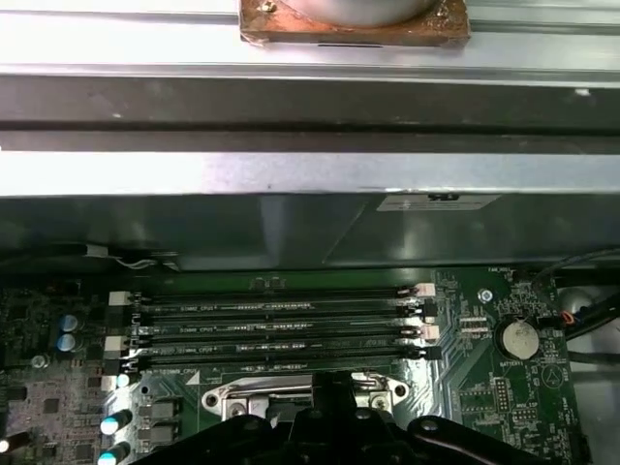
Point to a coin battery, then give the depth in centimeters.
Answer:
[518, 337], 20.2 centimeters

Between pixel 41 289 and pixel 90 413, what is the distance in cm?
6.7

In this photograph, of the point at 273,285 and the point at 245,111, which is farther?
the point at 273,285

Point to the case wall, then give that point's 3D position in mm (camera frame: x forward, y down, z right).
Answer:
(290, 180), at (58, -9, -3)

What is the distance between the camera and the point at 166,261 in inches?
7.11

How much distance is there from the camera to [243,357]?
0.193 meters

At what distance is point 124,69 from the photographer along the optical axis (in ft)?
0.805

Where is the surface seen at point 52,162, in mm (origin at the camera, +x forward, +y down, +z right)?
(55, -11, -37)

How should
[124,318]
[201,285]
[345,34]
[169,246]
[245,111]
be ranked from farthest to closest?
[345,34] → [201,285] → [124,318] → [169,246] → [245,111]

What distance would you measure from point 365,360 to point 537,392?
9.5cm

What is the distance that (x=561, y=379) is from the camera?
20.6 cm

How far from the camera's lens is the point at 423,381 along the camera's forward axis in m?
0.199

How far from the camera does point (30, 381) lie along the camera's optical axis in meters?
0.183

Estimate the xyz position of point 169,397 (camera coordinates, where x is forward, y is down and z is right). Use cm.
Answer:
(18.7, 7.8, -6.8)

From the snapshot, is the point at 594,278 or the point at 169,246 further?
the point at 594,278

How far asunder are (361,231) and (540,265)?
13.6 cm

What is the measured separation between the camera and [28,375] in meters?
0.184

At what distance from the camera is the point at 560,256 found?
0.194m

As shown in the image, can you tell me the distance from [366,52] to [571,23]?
0.150m
